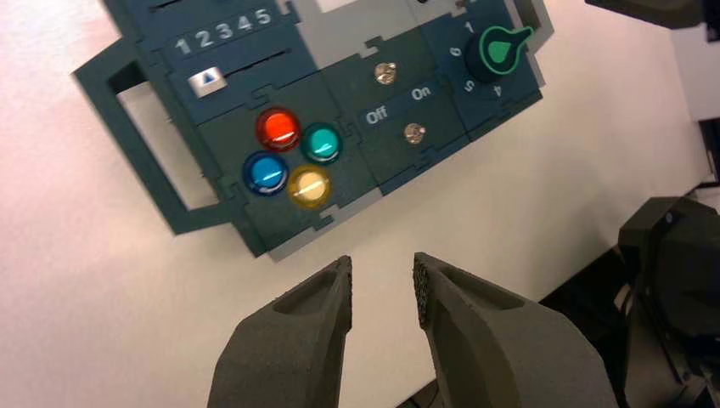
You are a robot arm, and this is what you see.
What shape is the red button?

The red button is round.

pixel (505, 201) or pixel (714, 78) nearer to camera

Pixel (505, 201)

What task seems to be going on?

A robot gripper seems to be about to operate the controls on a toy-like panel.

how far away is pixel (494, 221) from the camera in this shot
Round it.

44 cm

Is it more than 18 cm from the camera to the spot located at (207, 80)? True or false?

True

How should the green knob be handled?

Grip the handle and twist

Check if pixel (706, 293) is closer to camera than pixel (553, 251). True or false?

True

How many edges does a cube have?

Twelve edges

